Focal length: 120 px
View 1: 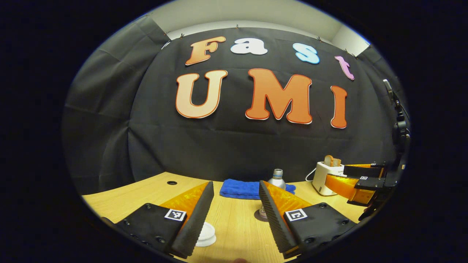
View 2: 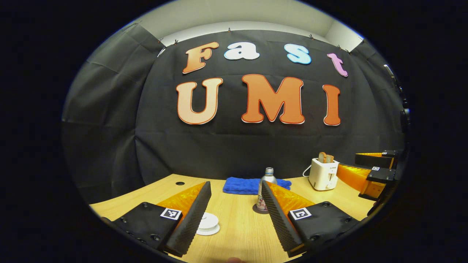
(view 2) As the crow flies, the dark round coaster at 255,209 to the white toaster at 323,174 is 14.5 in.
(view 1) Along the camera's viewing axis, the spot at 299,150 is 22.2 in out.
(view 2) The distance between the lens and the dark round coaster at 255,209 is 14.3 in.
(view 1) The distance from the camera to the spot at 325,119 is 20.3 in.
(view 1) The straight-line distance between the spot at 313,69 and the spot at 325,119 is 14.8 in.
